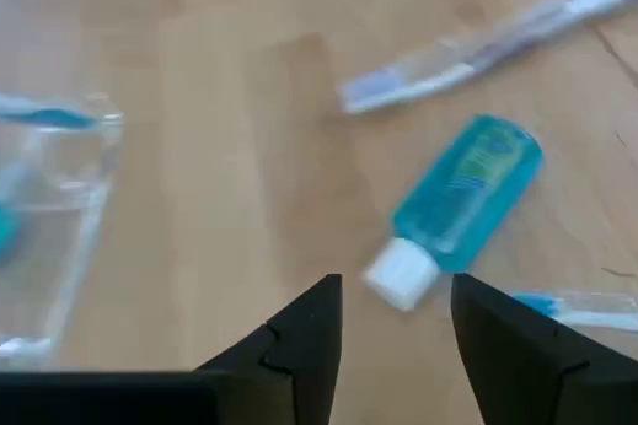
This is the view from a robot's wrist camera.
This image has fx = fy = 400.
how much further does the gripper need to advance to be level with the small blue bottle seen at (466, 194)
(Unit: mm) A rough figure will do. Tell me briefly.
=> Still 53 millimeters.
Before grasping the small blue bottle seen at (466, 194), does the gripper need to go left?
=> No
